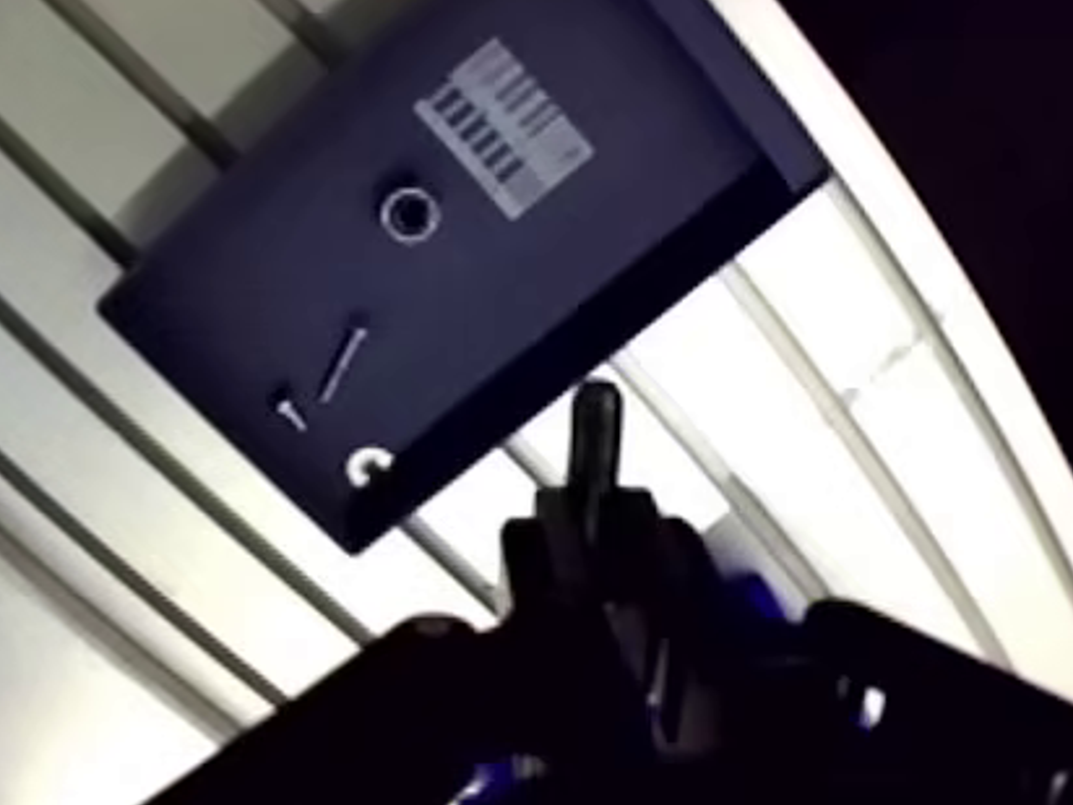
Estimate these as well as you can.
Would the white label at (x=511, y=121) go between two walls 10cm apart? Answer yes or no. Yes.
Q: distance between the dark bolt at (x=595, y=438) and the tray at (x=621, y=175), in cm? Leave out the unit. 17.0
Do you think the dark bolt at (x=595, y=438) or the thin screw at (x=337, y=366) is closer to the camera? dark bolt
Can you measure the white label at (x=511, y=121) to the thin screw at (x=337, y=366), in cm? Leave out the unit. 10.1
